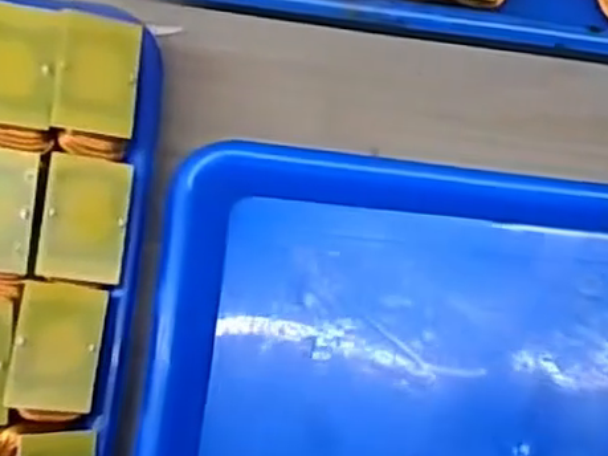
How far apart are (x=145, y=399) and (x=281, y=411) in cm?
5.9

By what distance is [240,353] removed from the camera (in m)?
0.401

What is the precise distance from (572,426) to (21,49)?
0.938ft

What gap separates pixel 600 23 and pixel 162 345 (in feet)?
0.812

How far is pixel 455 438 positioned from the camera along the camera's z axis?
378mm

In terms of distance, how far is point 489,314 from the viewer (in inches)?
14.91

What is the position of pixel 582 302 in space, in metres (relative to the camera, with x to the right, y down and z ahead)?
(0.131, 0.035, 0.371)

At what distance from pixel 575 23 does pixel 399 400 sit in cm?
19.5

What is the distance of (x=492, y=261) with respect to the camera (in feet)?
1.252

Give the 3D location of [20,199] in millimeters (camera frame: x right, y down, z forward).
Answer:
(-109, -10, 375)

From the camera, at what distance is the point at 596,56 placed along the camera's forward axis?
370mm

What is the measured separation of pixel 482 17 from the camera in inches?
14.94

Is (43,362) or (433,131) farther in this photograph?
(433,131)

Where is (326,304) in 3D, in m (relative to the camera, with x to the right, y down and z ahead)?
(0.013, 0.037, 0.399)

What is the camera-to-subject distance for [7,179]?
1.227ft

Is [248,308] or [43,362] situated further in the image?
[248,308]

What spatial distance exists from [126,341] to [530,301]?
184 mm

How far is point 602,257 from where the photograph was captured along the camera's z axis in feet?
1.211

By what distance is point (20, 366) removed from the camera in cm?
35.4

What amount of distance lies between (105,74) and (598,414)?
26.2cm
